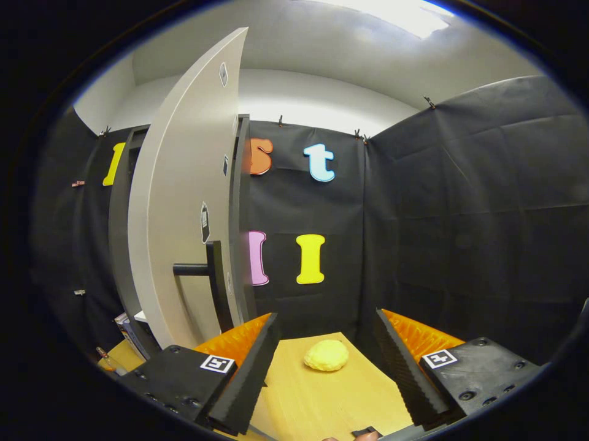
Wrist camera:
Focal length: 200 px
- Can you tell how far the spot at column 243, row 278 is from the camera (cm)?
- Maybe 42.6 cm.
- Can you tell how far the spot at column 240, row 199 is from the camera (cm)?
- Maybe 45.2 cm.
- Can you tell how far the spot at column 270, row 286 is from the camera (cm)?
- Maybe 97.6 cm.
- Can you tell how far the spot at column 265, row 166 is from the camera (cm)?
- Maybe 101.6 cm.
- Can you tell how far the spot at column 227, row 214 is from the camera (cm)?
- Maybe 40.2 cm.
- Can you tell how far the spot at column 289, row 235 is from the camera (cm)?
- Maybe 102.5 cm.
